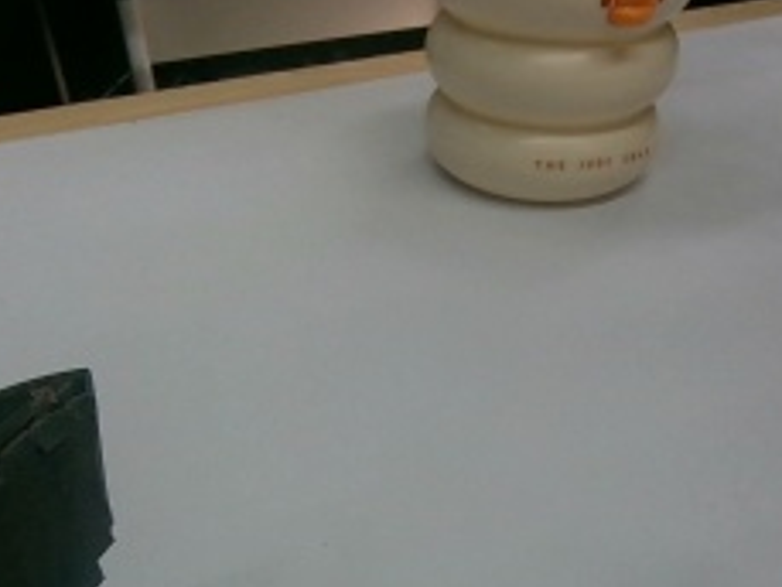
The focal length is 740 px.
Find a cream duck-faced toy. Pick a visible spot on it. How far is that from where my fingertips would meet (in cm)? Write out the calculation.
Where the fingertips would meet: at (459, 424), depth ≈ 11.4 cm
Cream duck-faced toy: at (548, 42), depth ≈ 26.9 cm
Ahead = object depth − fingertip depth = 26.9 − 11.4 = 15.5 cm
Right of the fingertips ≈ 4.6 cm
Down from the fingertips ≈ -12.9 cm
Straight-line distance = √(ahead² + right² + down²) = √(15.5² + 4.6² + (-12.9)²) = 20.7 cm
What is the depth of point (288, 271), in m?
0.275
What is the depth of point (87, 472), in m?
0.082
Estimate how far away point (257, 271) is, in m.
0.275
